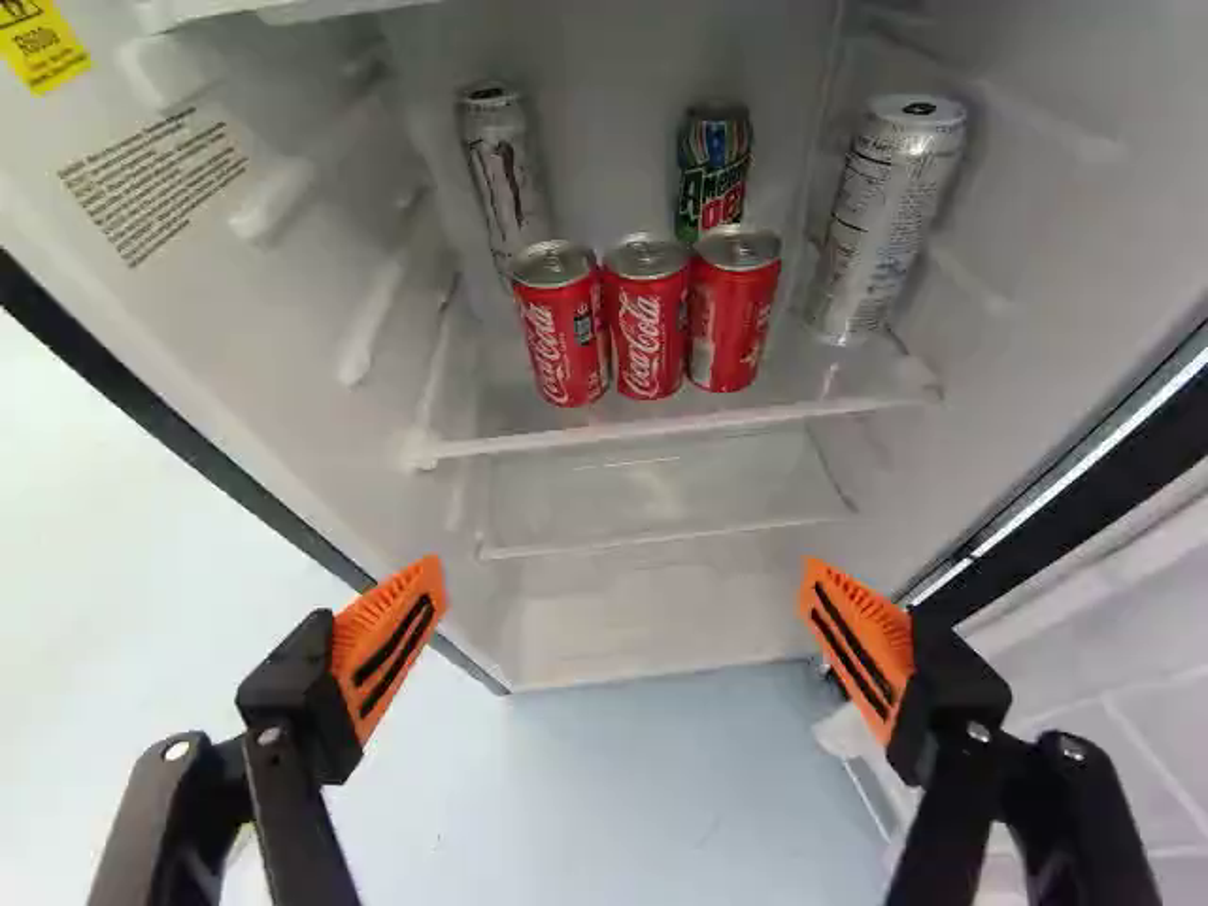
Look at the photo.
[request] From the camera's view, is it untrue that the green-and-red can near 714,172 is not to the left of the slim silver can near 501,172?
1. no
2. yes
[reply] 1. no
[request] If someone looked at this image through the back of the sheet, on which side of the slim silver can near 501,172 would they see the green-and-red can near 714,172, right or left?
1. right
2. left
[reply] 2. left
[request] If someone blew on the tall silver can near 889,216 from the side facing away from the middle of the photo, which way would it drift in the image, left or right?
1. left
2. right
[reply] 1. left
